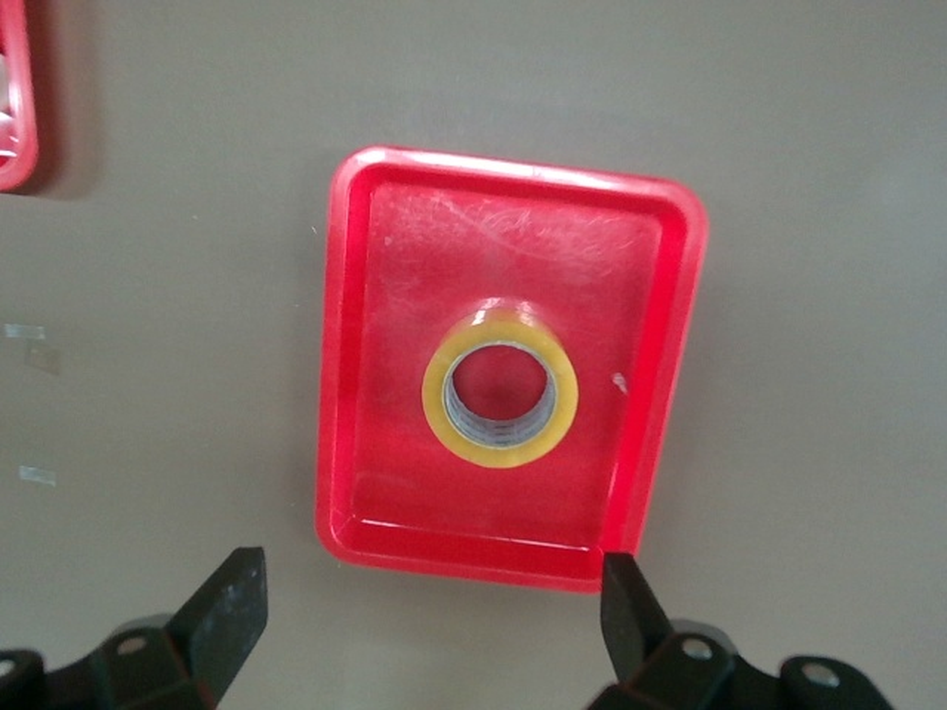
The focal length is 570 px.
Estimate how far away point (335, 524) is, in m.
0.474
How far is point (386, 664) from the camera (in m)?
0.539
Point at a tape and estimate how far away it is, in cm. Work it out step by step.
Location: (484, 443)
Edges: (445, 446), (554, 336)
Apparent size = √((554 − 445)² + (446 − 336)²) = 155 px
Actual size ≈ 11.3 cm
Distance = focal length × actual size / apparent size = 570 × 11.3 / 155 = 41.6 cm
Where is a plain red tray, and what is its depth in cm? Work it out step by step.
Location: (438, 235)
Edges: (475, 577), (524, 165)
Apparent size = √((524 − 475)² + (577 − 165)²) = 415 px
Actual size ≈ 32.8 cm
Distance = focal length × actual size / apparent size = 570 × 32.8 / 415 = 45.1 cm
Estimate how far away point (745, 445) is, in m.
0.467
